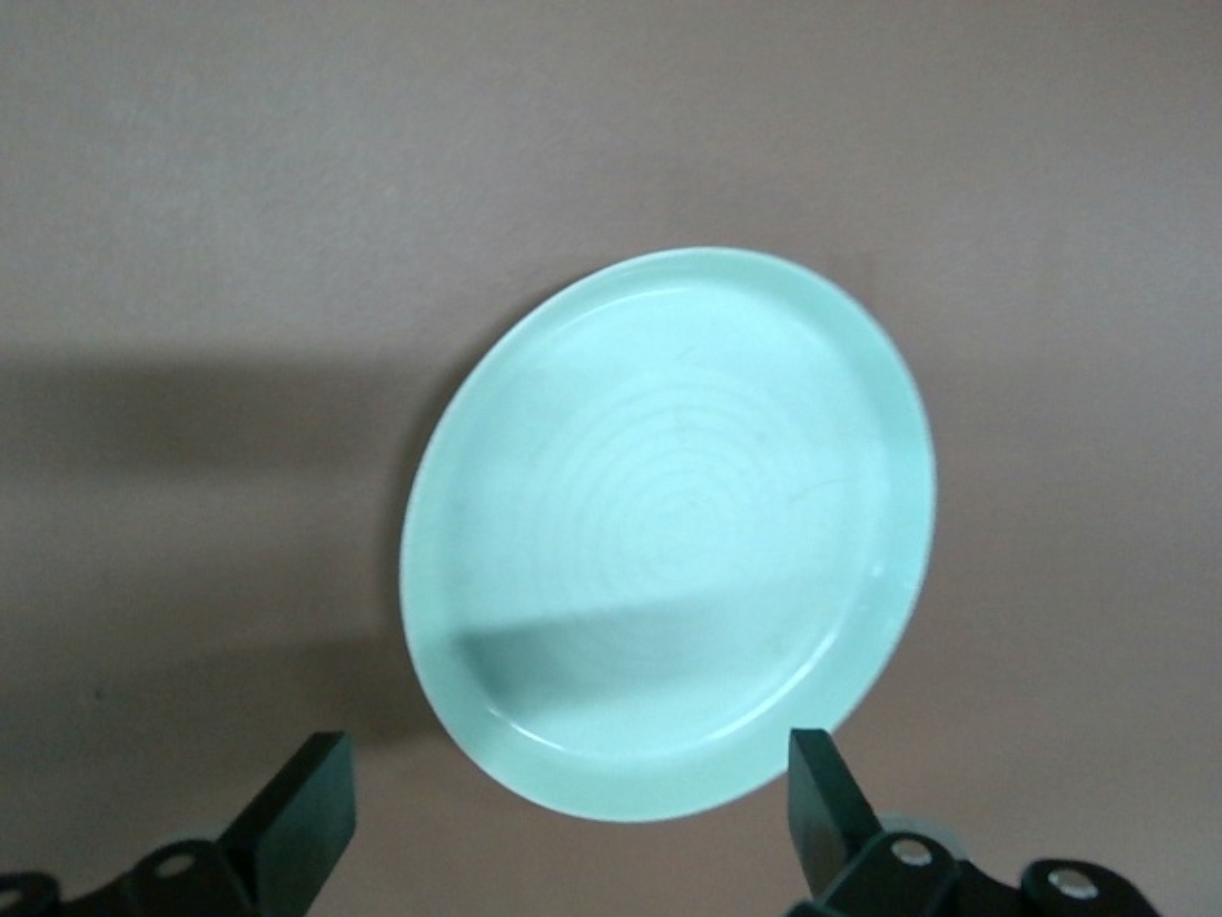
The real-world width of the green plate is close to 0.191m.
